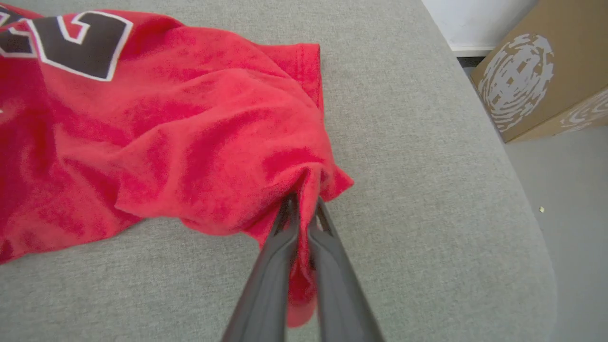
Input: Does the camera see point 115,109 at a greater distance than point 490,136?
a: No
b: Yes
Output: a: No
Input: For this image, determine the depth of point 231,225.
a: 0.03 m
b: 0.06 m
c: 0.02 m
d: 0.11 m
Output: d: 0.11 m
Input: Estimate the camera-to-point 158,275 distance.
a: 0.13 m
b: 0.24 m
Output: a: 0.13 m
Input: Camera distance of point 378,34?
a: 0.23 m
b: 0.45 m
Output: a: 0.23 m
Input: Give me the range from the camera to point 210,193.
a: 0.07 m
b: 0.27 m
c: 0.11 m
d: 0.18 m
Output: c: 0.11 m
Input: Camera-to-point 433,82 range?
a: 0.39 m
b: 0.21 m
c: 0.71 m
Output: b: 0.21 m
